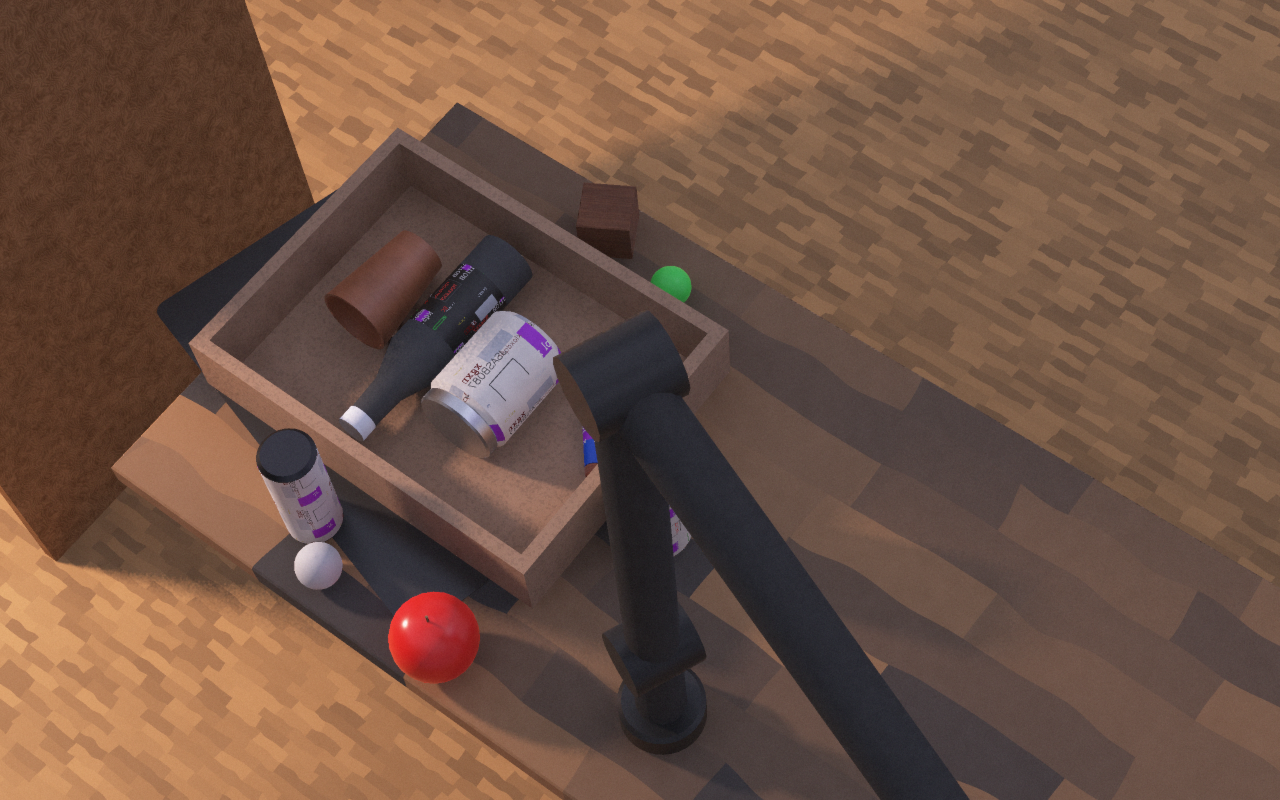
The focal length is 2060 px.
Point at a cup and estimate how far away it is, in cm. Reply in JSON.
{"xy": [384, 289], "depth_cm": 192.9}
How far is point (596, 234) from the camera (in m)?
1.981
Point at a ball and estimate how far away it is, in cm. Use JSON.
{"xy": [318, 565], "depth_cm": 182.7}
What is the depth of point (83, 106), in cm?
215.6
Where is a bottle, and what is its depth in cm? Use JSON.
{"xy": [440, 330], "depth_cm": 191.4}
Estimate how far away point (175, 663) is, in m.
2.500
